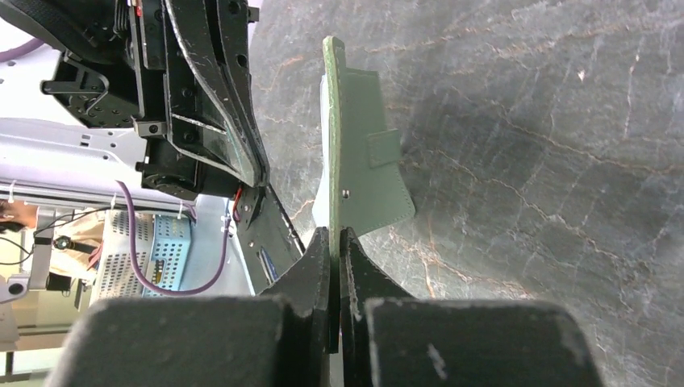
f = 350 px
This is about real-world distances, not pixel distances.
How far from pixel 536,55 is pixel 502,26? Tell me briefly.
About 3.3cm, straight-line.
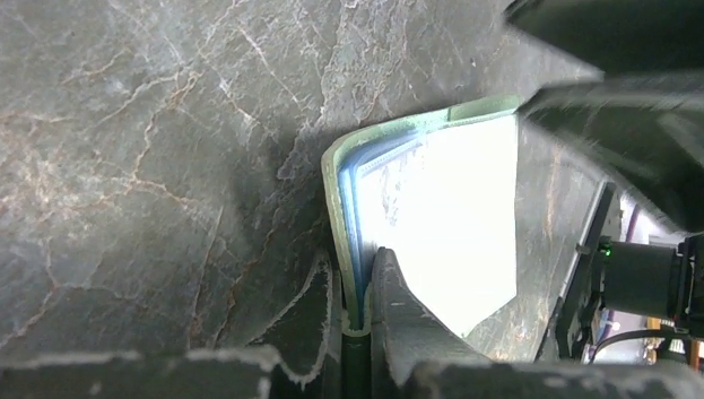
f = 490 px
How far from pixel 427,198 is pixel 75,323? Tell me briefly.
About 12.2cm, straight-line.
